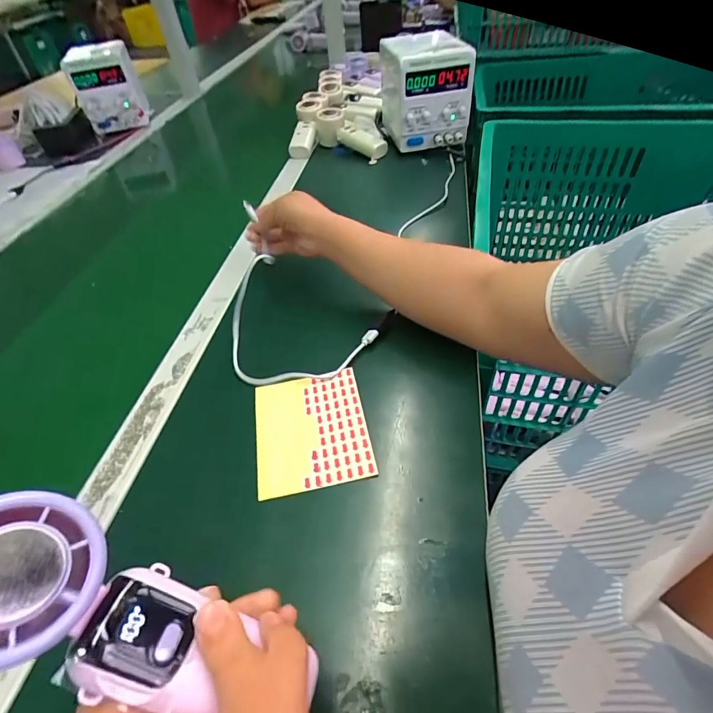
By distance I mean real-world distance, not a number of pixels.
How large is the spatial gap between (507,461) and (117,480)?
58.7 centimetres

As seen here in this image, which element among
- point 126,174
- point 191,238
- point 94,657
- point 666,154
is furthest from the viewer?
point 191,238

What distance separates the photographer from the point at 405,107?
0.69m

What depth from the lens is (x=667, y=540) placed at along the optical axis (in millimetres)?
168

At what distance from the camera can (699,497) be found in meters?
0.16

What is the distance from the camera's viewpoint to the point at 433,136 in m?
0.74

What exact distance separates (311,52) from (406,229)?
1.17 meters

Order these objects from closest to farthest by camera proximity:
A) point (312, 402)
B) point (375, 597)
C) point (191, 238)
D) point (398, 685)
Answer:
point (398, 685)
point (375, 597)
point (312, 402)
point (191, 238)

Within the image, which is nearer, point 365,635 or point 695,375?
point 695,375

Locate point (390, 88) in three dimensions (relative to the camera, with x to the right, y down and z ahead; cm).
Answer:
(7.4, -58.9, 89.8)

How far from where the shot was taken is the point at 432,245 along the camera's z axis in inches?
16.05

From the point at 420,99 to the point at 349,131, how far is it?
0.519 feet

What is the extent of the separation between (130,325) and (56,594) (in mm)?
567

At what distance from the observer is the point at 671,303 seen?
203mm

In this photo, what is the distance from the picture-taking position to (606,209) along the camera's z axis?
0.78 m

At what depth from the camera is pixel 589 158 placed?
72.5cm

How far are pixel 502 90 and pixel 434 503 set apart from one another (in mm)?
1133

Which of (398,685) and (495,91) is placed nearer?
(398,685)

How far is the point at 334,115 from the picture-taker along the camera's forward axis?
0.80m

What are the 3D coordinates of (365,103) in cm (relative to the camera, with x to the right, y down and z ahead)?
(1.9, -54.8, 88.7)

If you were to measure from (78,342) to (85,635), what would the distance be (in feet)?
1.98

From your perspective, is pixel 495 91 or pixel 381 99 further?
pixel 495 91

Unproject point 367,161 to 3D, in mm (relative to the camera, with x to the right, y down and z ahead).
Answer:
(21, -365, 766)
